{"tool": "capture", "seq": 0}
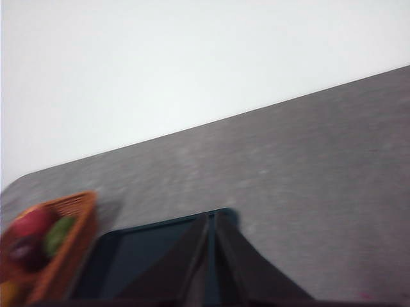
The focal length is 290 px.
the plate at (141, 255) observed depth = 46.1 cm
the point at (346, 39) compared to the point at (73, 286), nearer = the point at (73, 286)
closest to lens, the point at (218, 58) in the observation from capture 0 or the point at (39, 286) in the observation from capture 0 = the point at (39, 286) in the observation from capture 0
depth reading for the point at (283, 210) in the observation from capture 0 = 44.3 cm
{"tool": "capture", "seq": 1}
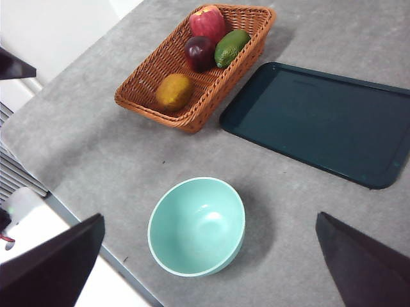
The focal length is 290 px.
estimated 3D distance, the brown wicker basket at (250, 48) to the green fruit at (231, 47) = 3.8 cm
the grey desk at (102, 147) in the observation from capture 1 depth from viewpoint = 54.4 cm
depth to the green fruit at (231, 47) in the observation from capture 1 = 49.9 cm
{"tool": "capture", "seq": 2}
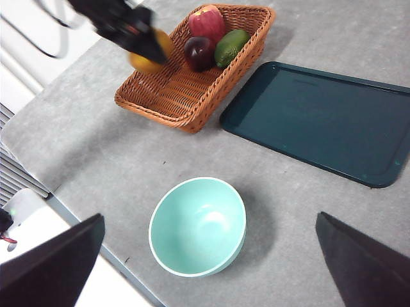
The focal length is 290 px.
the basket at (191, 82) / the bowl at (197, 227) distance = 28.9 cm
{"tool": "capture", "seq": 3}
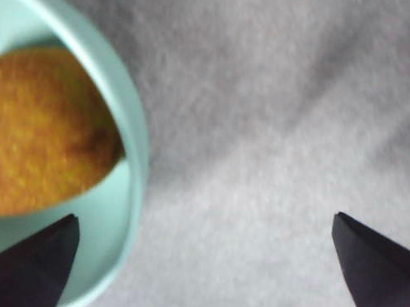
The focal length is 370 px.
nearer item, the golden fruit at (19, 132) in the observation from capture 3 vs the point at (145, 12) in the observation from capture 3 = the golden fruit at (19, 132) in the observation from capture 3
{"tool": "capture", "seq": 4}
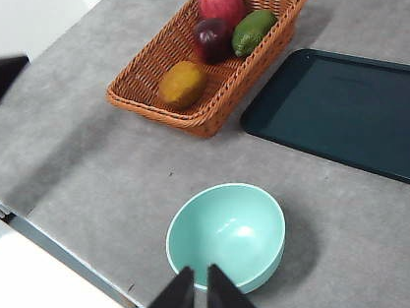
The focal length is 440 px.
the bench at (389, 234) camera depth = 43.1 cm
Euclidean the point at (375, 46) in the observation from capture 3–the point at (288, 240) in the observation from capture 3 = 8.8 cm
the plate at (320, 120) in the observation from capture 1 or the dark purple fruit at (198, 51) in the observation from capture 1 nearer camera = the plate
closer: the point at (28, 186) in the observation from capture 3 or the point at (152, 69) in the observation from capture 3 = the point at (28, 186) in the observation from capture 3
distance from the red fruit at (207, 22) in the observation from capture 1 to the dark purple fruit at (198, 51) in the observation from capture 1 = 7.0 cm
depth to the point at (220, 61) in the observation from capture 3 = 14.1 cm
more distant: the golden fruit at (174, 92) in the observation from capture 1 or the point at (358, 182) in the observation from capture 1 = the golden fruit at (174, 92) in the observation from capture 1
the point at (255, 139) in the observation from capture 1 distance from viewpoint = 43.7 cm
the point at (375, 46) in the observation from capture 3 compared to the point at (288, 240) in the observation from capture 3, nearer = the point at (375, 46) in the observation from capture 3
